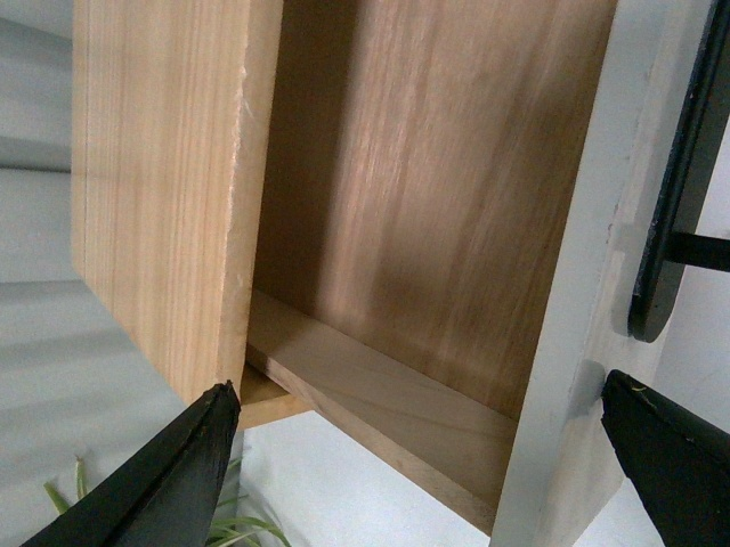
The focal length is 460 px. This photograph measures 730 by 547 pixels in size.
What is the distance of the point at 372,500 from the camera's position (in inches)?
16.35

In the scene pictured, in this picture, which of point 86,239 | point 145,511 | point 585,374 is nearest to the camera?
point 145,511

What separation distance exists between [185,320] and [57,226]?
0.268 metres

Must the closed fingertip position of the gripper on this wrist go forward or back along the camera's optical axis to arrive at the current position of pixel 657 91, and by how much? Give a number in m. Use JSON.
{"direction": "back", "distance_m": 0.022}

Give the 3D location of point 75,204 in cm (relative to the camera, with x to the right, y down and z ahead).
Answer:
(-20.9, -5.4, 32.6)

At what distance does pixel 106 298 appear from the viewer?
0.894ft

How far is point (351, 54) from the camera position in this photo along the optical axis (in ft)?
0.704

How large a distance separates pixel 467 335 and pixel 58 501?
47.1cm

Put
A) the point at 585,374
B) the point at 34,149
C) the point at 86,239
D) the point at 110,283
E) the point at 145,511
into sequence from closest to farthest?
the point at 145,511
the point at 585,374
the point at 110,283
the point at 86,239
the point at 34,149

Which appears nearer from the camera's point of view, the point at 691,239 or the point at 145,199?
the point at 691,239

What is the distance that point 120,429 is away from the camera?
18.62 inches

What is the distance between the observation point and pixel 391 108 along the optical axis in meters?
0.197

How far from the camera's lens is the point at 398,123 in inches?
7.68

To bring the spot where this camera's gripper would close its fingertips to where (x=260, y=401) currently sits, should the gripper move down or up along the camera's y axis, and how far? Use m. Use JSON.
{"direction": "down", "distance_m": 0.025}

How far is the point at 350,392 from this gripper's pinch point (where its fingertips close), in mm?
70

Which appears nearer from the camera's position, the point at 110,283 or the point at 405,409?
the point at 405,409

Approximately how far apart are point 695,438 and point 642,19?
2.77 inches

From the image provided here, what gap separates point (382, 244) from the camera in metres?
0.205

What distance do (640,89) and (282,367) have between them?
147 mm

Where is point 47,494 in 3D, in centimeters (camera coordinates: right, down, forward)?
(-30.5, 20.6, 43.3)

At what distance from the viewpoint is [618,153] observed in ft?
0.258

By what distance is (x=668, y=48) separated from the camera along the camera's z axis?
7.8 centimetres

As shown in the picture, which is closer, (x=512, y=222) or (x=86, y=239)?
(x=512, y=222)

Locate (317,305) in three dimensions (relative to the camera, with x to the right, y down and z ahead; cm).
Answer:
(-2.5, 1.4, 24.1)

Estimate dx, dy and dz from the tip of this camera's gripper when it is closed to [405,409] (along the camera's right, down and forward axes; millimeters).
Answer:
(5, 24, 58)

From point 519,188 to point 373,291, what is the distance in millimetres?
83
